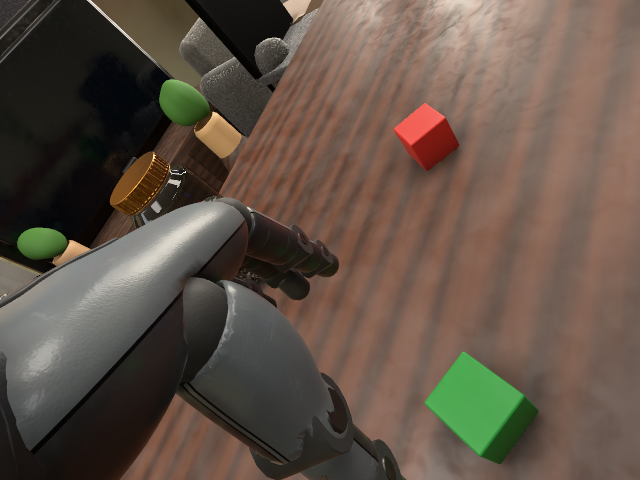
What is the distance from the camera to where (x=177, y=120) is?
64.48 inches

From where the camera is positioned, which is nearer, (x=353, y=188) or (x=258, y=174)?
(x=353, y=188)

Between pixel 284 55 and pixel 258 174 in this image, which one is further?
pixel 284 55

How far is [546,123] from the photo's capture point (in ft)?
1.300

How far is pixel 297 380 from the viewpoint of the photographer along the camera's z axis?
0.092 meters

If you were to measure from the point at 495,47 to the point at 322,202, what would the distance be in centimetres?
32.2

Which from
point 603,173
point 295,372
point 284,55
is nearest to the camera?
point 295,372

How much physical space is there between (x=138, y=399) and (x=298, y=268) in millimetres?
124

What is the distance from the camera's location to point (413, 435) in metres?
0.315

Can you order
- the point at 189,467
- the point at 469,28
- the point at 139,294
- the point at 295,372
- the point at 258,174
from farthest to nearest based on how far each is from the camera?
the point at 258,174 > the point at 469,28 > the point at 189,467 > the point at 295,372 > the point at 139,294

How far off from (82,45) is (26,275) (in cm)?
135.4

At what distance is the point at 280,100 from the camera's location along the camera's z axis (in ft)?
2.816

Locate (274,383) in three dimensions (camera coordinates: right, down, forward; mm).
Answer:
(-11, 34, 87)

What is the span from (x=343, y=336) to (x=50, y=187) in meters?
1.993

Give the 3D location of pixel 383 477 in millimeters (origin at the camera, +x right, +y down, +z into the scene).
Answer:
(20, 73, 113)

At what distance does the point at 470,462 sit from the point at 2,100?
2255 mm

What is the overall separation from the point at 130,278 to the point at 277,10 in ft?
6.985

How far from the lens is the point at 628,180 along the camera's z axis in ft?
1.042

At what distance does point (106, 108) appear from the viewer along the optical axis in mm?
1999

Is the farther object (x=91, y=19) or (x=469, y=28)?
(x=91, y=19)

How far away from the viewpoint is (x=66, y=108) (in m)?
1.864

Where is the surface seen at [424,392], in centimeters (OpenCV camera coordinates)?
(9.4, 13.6, 32.8)

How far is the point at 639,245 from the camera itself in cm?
28.8
